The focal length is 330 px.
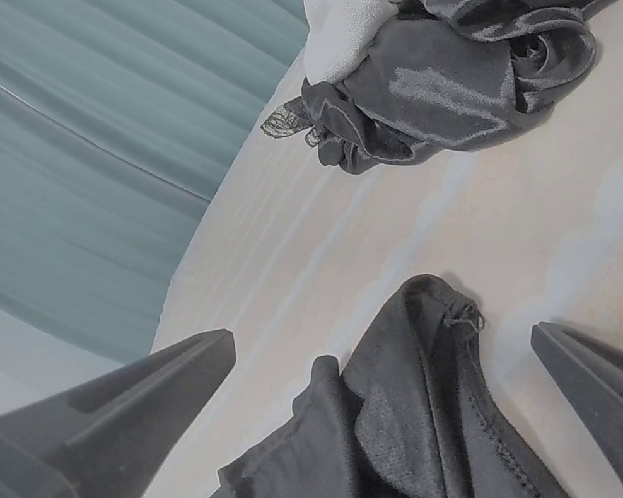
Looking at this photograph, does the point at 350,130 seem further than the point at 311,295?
No

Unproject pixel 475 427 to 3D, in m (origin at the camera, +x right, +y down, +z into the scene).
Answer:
(0.047, 0.057, 0.090)

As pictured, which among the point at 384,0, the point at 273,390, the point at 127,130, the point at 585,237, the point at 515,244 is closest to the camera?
the point at 585,237

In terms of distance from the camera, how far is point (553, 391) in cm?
8.0

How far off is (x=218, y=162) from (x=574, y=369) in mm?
1676

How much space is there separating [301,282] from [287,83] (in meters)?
0.77

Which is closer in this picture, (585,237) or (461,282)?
(585,237)

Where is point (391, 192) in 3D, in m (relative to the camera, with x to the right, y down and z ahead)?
(0.049, -0.034, 0.194)

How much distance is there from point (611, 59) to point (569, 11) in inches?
1.17

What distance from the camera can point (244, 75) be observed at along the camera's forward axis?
1.35 meters

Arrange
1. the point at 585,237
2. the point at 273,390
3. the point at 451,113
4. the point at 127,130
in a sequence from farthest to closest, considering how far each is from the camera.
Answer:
the point at 127,130, the point at 273,390, the point at 451,113, the point at 585,237

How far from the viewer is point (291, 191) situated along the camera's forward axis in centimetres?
38.2

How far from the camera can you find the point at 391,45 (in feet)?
0.53

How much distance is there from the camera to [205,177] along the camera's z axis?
1.63 meters

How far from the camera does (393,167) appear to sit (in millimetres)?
202

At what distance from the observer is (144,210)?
1.70m

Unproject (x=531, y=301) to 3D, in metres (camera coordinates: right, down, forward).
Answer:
(0.072, 0.021, 0.096)

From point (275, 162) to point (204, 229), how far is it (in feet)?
2.12

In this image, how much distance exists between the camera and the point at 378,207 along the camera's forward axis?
0.20m

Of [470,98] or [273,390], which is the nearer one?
[470,98]

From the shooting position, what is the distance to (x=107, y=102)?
1341 millimetres

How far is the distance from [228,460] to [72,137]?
68.37 inches

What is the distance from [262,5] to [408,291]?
4.926 ft
